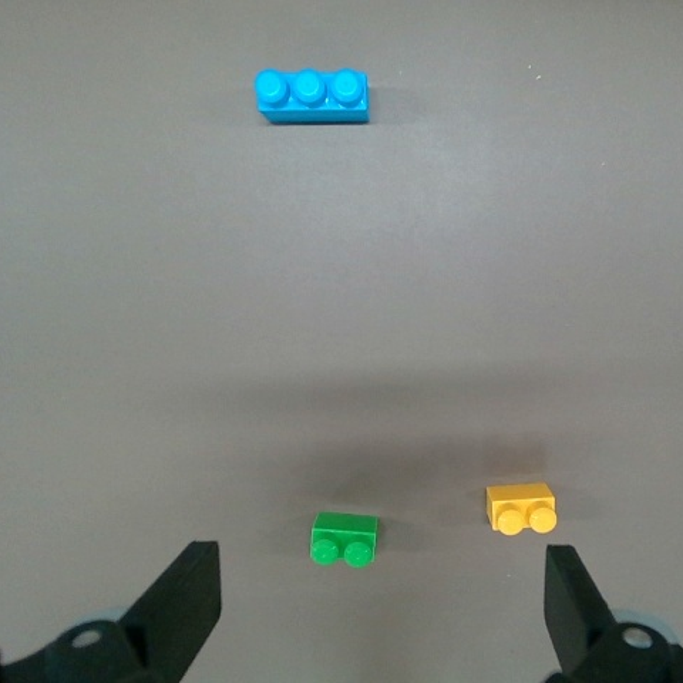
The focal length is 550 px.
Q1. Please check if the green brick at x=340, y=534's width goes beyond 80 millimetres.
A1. no

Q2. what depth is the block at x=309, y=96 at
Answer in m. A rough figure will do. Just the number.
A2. 0.46

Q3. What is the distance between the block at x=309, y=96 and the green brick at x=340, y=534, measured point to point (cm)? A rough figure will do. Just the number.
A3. 40

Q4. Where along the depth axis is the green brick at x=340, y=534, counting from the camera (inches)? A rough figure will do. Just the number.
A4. 21

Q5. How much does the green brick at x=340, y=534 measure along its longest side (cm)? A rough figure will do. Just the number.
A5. 6

